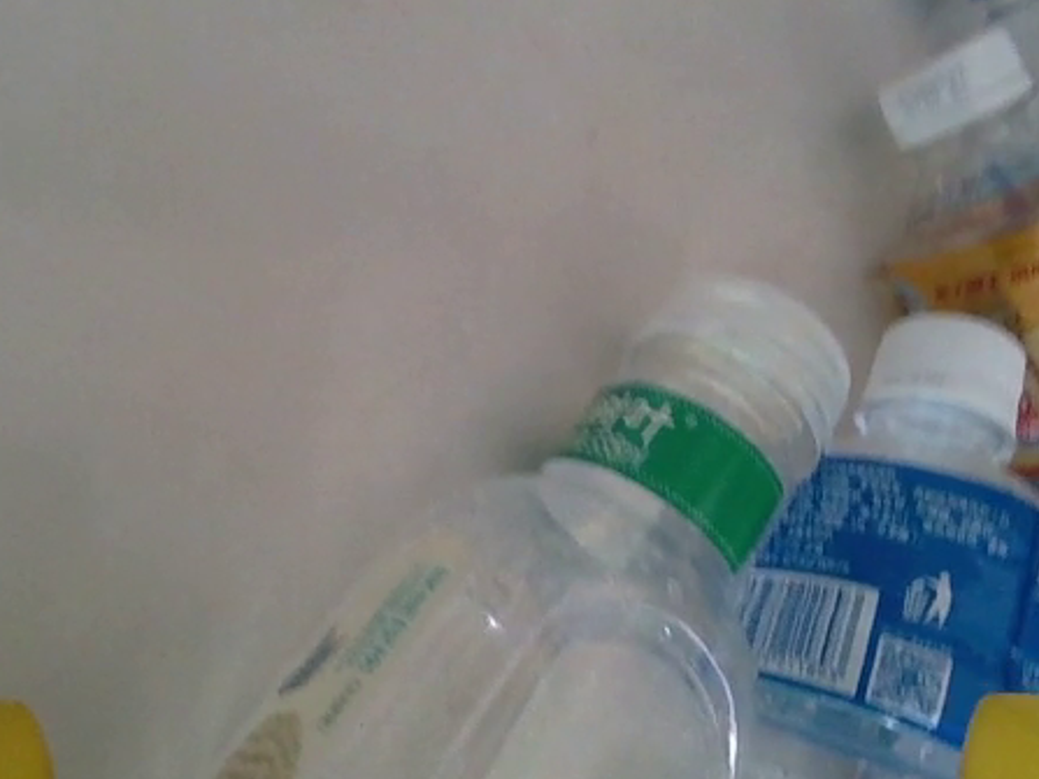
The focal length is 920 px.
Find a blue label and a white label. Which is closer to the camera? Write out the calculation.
Blue label: pixel (912, 591), depth ≈ 15.6 cm
White label: pixel (975, 80), depth ≈ 21.3 cm
Compare the depths: 15.6 < 21.3
Closer to the camera: blue label
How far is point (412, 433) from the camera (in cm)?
17.3
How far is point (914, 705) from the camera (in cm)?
15.0
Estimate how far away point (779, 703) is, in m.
0.164
